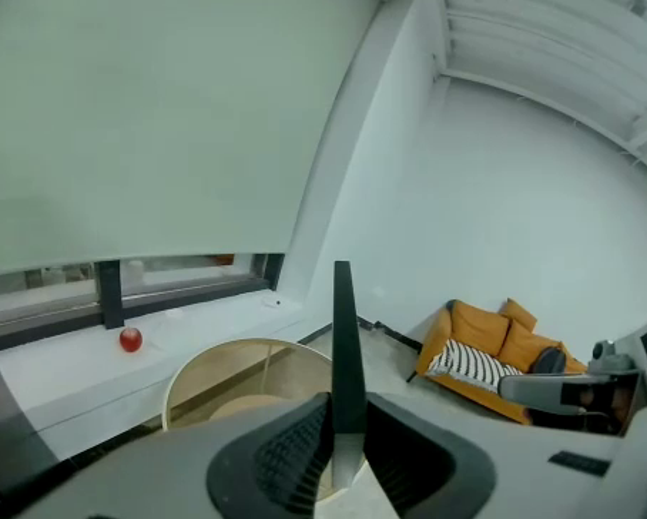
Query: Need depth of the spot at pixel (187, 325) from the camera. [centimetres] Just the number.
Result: 78.3
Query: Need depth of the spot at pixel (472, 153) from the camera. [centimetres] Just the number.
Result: 153.9
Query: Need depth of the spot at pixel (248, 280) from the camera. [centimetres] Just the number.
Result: 126.8
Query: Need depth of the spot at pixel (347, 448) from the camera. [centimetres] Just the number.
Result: 8.1
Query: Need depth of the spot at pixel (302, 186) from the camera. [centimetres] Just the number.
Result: 117.0
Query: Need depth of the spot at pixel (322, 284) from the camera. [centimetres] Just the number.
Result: 135.6
